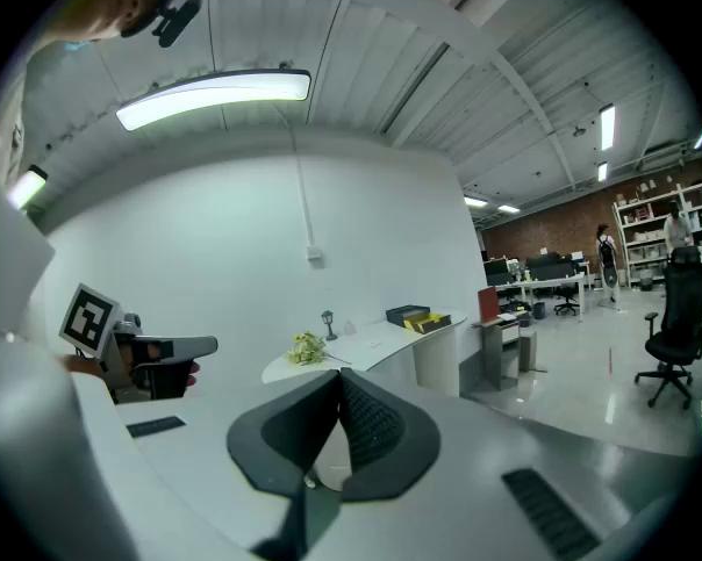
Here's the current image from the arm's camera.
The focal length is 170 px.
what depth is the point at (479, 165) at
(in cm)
About 222.6 centimetres
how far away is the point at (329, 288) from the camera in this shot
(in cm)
About 118.8 centimetres
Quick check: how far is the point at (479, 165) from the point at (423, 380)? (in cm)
About 326.7 centimetres
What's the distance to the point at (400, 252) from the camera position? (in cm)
About 142.9 centimetres
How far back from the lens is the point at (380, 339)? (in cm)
About 87.6 centimetres
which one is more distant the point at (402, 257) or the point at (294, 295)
The point at (402, 257)
